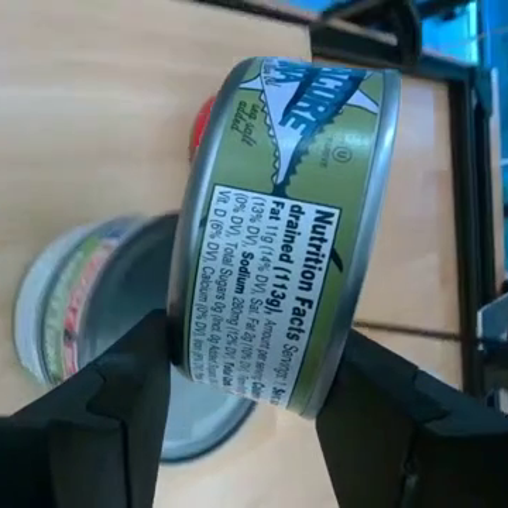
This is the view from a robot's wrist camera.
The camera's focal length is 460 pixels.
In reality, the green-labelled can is 35 millimetres wide.
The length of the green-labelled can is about 68 millimetres.
